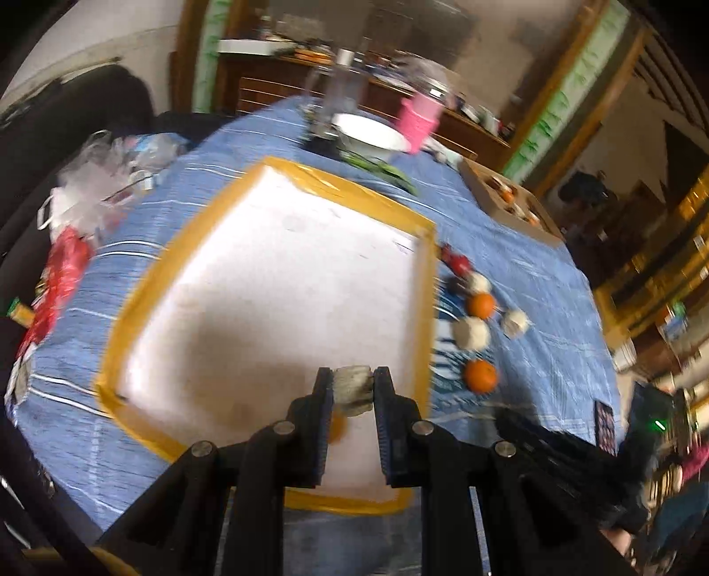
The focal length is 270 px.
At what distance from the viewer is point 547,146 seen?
0.836 m

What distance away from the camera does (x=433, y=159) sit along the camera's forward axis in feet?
1.844

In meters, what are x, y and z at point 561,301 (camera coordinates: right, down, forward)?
(0.412, -0.007, 0.423)

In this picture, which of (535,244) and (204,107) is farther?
(204,107)

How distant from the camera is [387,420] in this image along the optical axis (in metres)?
0.083

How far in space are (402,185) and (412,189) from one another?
0.91 inches

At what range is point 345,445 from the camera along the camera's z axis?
0.187 m

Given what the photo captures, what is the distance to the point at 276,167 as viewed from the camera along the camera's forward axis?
0.296 meters

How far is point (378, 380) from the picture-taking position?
0.108m

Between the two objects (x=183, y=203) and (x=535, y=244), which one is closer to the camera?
(x=183, y=203)

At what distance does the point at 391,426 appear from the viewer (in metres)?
0.080

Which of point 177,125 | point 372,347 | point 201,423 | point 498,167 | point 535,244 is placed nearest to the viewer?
point 201,423

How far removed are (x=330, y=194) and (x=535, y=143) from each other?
1.161 meters

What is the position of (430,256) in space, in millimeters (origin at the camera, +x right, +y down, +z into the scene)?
(86, -54, 289)

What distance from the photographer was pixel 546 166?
0.865 metres

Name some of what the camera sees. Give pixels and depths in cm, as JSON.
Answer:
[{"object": "pale chunk", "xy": [352, 389], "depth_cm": 11.4}, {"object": "yellow-rimmed tray", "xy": [426, 310], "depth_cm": 24.8}]

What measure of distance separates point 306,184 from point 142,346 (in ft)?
0.840

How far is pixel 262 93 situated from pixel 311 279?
3.186ft
